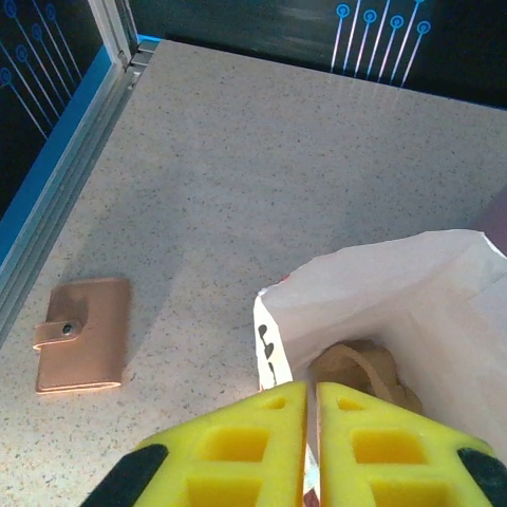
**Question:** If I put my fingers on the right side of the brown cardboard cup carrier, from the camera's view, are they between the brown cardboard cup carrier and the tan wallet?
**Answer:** no

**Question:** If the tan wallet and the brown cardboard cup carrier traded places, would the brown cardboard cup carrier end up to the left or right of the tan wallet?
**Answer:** left

